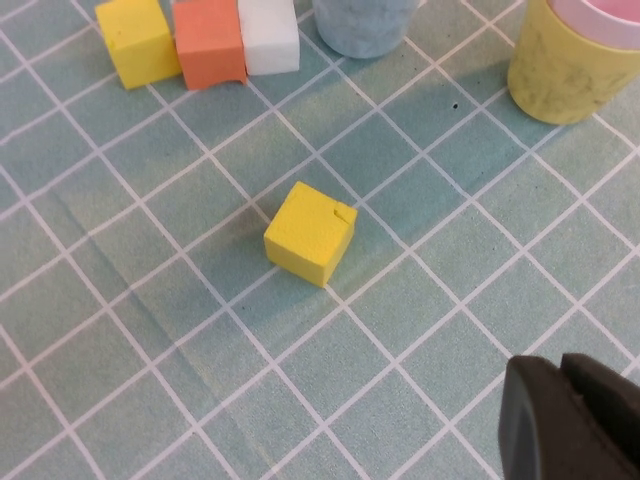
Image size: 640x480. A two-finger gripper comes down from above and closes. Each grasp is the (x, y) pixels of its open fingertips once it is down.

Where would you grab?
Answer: [[265, 220], [357, 270]]

